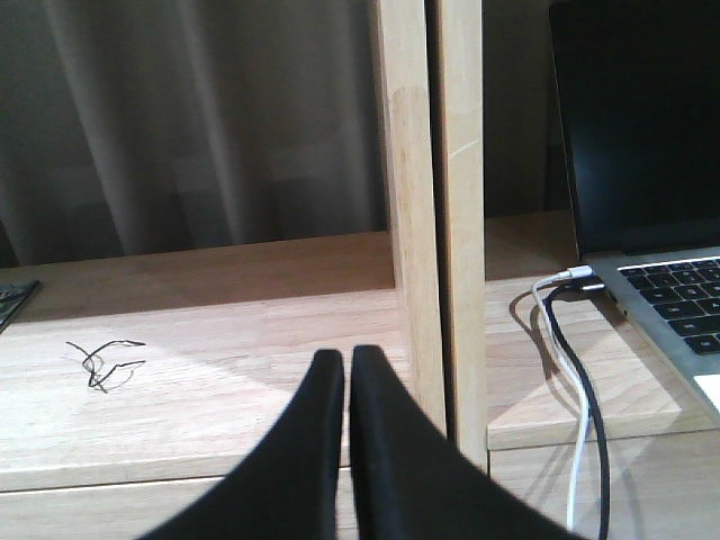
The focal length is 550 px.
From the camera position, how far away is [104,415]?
1.235ft

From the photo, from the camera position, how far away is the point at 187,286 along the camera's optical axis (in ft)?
1.753

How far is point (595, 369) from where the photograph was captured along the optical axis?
365mm

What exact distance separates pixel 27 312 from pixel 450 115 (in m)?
0.456

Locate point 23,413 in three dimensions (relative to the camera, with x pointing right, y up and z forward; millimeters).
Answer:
(-223, -115, 388)

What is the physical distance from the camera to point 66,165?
0.651 metres

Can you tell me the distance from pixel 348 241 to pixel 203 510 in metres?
0.528

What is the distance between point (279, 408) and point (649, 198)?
0.350 meters

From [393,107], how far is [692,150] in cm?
35.0

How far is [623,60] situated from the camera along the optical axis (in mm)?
471

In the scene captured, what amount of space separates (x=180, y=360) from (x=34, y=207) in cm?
37.5

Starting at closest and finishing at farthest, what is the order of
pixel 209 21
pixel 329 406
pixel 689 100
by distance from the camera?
pixel 329 406
pixel 689 100
pixel 209 21

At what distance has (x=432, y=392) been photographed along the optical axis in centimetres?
31.2

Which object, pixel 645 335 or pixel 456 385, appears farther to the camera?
pixel 645 335

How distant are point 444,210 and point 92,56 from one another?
1.592 ft

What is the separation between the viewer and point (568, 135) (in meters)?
0.474

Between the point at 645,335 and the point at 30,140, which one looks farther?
the point at 30,140

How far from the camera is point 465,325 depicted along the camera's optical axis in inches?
11.77

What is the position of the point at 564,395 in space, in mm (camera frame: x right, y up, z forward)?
(135, -92, 347)

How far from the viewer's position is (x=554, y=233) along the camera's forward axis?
55.1 centimetres

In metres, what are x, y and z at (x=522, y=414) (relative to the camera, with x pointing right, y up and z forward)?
(0.106, -0.101, 0.338)

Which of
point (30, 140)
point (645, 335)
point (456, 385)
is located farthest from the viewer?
point (30, 140)
